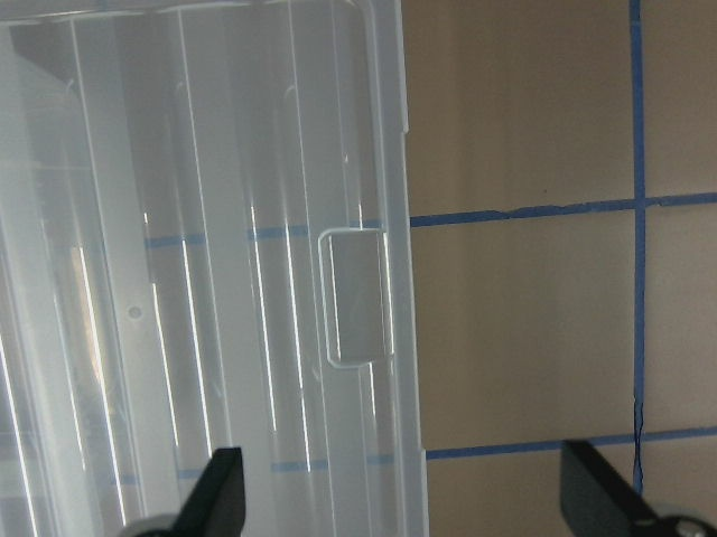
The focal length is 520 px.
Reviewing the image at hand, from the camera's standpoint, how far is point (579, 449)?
0.449 ft

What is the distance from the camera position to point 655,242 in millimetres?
493

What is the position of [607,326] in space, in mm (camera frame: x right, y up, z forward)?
(240, -56, 506)

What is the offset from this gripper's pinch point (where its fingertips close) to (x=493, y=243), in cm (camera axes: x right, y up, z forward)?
(11.3, 8.1, 33.2)

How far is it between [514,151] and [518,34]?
10.2 centimetres

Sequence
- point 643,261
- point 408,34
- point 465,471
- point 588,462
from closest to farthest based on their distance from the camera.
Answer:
point 588,462 < point 408,34 < point 643,261 < point 465,471

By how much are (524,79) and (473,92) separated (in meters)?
0.05

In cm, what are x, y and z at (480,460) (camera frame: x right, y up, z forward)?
(12.1, -19.5, 52.8)

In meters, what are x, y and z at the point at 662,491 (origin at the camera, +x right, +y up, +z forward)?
(0.312, -0.231, 0.535)

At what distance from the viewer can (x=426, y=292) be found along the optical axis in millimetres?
499

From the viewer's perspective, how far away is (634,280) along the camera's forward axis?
0.50 meters

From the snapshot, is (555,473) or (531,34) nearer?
(531,34)

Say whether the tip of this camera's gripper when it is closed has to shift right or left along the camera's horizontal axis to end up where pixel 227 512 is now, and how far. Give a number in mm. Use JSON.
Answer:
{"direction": "left", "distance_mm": 45}

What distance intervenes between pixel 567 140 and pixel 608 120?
41 millimetres

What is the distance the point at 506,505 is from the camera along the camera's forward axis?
536mm

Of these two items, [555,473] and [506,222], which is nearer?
[506,222]

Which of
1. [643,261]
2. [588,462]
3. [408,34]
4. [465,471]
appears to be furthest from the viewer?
[465,471]

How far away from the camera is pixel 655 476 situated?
532 millimetres

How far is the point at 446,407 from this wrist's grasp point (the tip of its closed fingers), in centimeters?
37.4

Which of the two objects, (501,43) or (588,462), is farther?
(501,43)

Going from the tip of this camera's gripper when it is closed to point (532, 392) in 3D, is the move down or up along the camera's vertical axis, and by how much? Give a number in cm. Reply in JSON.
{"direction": "down", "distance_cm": 6.5}

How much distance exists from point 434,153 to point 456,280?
0.396 feet

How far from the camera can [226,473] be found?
5.06 inches

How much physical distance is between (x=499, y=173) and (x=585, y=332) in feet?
0.58

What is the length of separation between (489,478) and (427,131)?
0.35 metres

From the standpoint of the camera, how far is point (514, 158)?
0.48 metres

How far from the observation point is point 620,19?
460 millimetres
